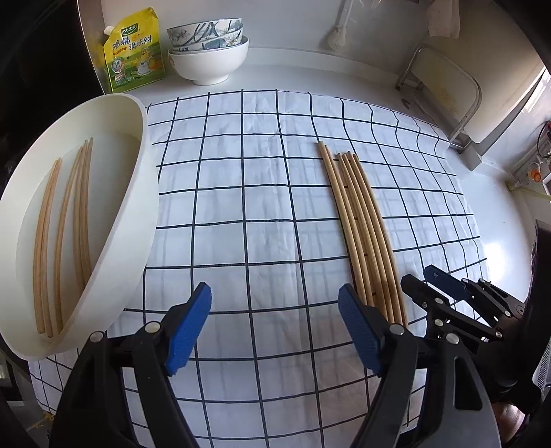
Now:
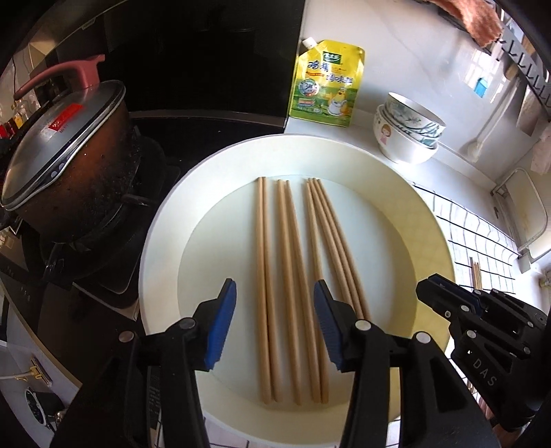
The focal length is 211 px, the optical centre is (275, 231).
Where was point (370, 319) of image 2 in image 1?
[92, 249]
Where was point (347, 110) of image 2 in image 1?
[156, 64]
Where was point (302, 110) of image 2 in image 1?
[120, 85]
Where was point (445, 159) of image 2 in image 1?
[302, 62]
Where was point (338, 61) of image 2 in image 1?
[136, 29]
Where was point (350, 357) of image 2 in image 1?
on the gripper
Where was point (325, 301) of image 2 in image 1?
on the gripper
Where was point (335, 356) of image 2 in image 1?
on the gripper
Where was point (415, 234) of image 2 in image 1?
hidden
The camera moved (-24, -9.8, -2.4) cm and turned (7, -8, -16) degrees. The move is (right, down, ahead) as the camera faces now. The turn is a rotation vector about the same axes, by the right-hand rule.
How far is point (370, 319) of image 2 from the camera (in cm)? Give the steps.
Match in image 1: (92, 249)
Lens distortion: too large to triangulate
Estimated depth ≈ 18.2 cm
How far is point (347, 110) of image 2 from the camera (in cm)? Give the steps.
Match in image 1: (156, 64)
Lens distortion: too large to triangulate
Estimated depth ≈ 35.3 cm
